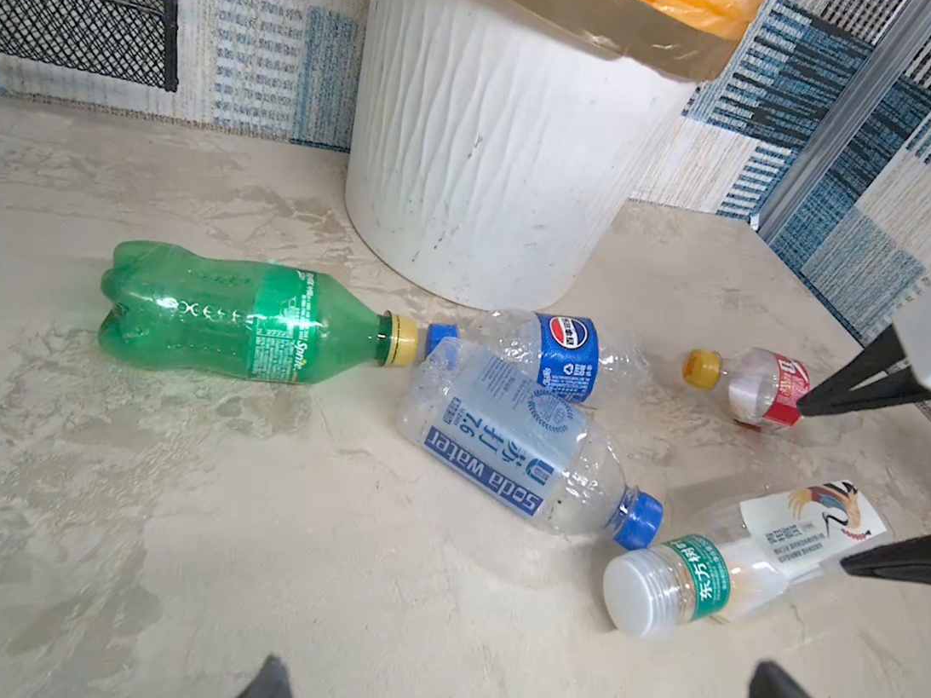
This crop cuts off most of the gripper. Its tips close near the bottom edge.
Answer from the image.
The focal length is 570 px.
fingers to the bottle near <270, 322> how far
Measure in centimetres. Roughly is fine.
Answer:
25 centimetres.
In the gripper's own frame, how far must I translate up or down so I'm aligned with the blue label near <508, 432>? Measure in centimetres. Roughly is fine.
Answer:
Down by 9 centimetres.
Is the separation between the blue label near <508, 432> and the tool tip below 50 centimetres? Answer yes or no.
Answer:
Yes.
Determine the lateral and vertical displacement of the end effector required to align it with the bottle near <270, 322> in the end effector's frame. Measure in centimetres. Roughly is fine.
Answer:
Left by 13 centimetres, down by 3 centimetres.
